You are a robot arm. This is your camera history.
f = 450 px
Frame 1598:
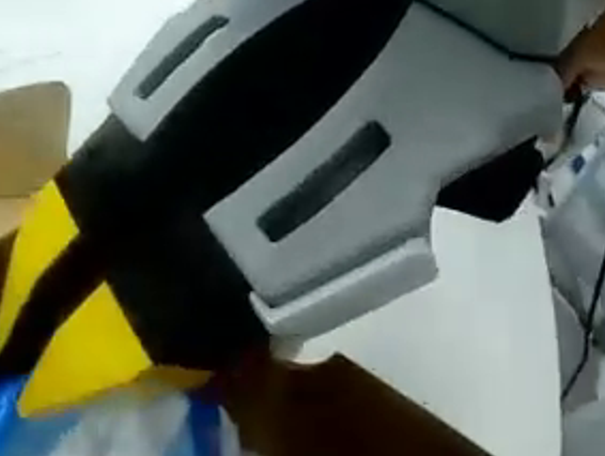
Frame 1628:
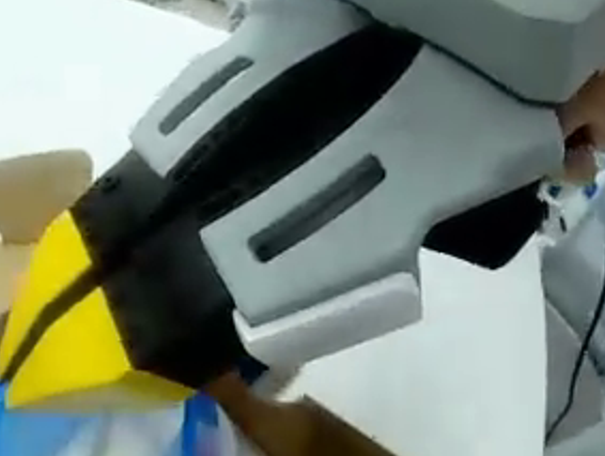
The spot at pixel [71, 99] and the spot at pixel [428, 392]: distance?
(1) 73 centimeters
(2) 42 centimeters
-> 2
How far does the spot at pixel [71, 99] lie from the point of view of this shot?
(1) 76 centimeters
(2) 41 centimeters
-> 2
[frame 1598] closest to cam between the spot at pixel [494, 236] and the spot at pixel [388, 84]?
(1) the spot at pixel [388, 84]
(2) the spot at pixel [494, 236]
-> 1
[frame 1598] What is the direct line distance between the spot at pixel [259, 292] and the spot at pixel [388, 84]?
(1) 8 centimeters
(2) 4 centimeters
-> 2
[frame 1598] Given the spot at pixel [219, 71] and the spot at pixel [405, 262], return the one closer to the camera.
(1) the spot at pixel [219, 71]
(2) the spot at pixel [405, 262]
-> 2
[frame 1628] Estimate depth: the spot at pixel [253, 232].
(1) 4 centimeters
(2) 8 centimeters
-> 2
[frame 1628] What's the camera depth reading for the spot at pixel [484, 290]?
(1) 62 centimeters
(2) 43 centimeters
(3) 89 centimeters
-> 2
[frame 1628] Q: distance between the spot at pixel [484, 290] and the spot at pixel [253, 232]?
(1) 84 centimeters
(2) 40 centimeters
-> 2
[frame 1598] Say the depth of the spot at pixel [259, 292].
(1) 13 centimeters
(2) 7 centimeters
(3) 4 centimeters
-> 2
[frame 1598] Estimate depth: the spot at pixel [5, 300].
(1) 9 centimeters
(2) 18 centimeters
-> 1
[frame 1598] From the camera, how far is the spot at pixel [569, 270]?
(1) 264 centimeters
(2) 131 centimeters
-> 2
